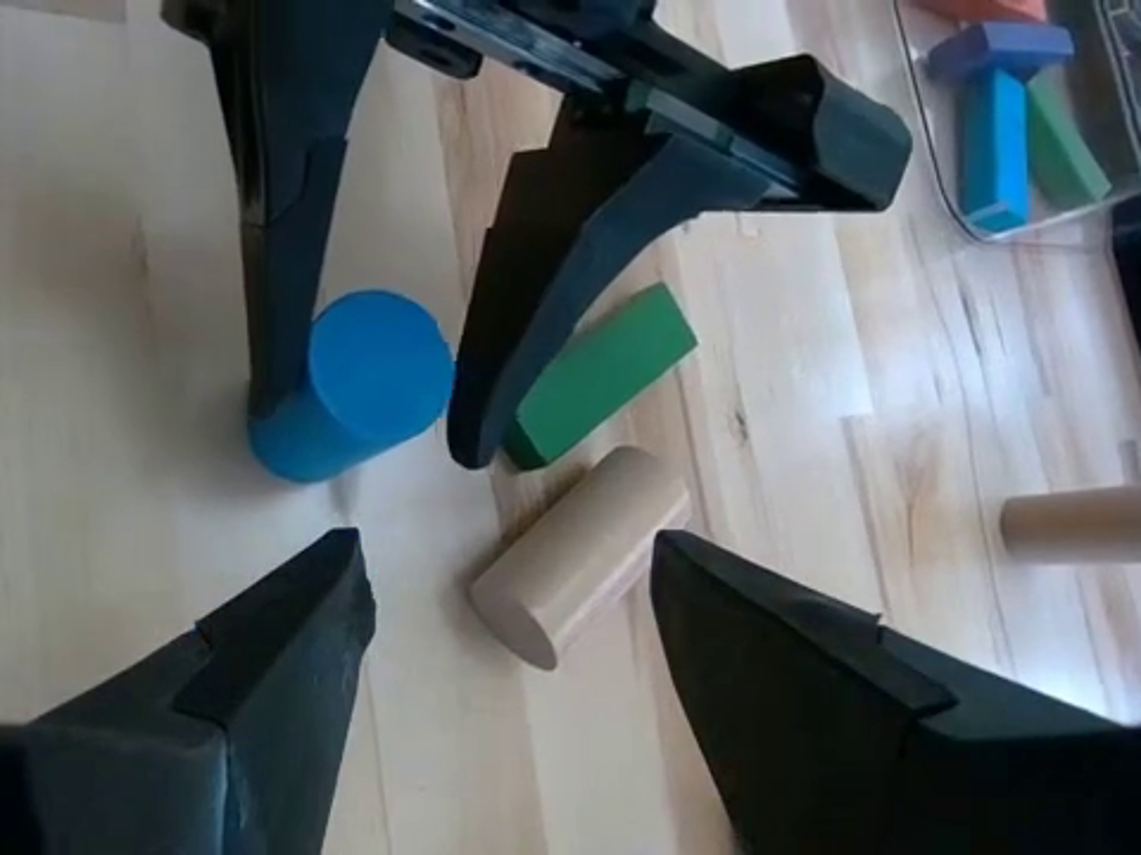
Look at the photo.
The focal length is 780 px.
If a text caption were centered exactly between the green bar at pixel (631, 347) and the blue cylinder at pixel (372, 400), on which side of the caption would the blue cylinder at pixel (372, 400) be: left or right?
Left
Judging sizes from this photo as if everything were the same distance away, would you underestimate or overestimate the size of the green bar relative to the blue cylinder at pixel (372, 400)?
Underestimate
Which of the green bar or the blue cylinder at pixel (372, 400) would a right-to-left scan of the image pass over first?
The green bar
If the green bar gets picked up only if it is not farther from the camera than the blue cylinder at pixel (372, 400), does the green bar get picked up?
No
